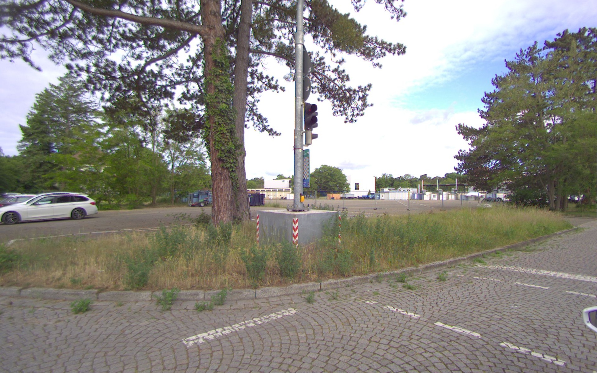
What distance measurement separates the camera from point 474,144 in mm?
32766

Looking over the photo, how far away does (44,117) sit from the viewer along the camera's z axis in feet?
234

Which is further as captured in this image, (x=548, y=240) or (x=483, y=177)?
(x=483, y=177)

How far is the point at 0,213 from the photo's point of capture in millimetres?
15494

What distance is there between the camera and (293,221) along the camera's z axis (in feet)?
20.4

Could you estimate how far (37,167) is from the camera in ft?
238

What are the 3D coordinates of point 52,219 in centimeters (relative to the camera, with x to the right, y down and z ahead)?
(-1342, 160, 1652)

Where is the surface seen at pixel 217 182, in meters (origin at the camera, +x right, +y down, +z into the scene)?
(-2.46, -0.17, 9.06)

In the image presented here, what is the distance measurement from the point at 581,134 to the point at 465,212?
21.5 m

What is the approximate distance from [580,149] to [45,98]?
9667 cm

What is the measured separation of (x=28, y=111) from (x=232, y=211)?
92566 millimetres

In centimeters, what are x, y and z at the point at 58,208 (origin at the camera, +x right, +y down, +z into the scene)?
(-1344, 104, 1697)

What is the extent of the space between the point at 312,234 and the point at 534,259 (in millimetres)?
5564

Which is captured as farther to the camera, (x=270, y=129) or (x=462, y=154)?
(x=462, y=154)

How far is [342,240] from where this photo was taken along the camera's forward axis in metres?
7.04

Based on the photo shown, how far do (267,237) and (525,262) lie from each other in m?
6.02

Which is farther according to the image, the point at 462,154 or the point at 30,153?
the point at 30,153

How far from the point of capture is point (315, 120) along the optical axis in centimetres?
703

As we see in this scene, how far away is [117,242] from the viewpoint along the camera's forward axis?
7790 mm

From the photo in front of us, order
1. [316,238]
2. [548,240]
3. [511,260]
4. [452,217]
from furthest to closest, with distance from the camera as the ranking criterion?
1. [452,217]
2. [548,240]
3. [511,260]
4. [316,238]

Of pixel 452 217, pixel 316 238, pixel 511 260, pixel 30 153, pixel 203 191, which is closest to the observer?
pixel 316 238

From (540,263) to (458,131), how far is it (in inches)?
1510

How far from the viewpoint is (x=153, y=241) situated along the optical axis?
6253mm
